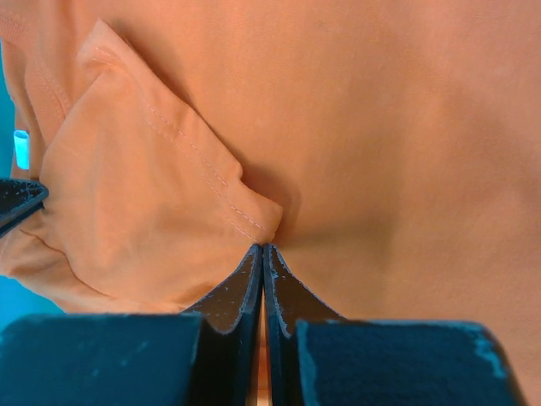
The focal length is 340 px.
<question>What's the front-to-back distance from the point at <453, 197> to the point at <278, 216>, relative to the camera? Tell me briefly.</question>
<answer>The point at <278, 216> is 3.3 cm farther back.</answer>
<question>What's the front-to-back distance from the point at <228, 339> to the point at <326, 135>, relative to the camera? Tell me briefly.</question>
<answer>The point at <326, 135> is 9.3 cm farther back.</answer>
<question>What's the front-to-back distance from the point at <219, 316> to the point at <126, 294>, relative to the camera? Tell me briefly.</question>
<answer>The point at <126, 294> is 13.4 cm farther back.</answer>
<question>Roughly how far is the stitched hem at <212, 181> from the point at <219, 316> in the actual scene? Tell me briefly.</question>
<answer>My estimate is 9.6 cm.</answer>
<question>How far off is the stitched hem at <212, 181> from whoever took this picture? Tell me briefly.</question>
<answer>It's 16.1 cm away.</answer>
